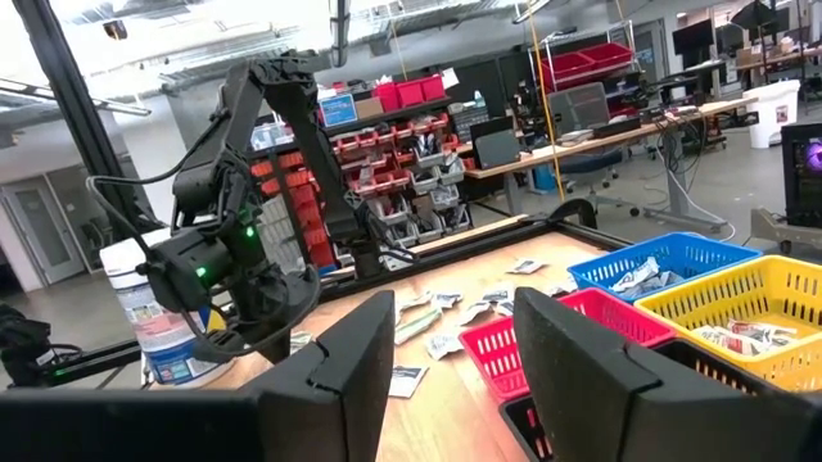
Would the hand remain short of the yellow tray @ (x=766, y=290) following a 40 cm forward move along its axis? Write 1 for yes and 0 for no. 0
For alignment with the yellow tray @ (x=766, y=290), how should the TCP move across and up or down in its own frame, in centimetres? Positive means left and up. [-32.3, -13.1]
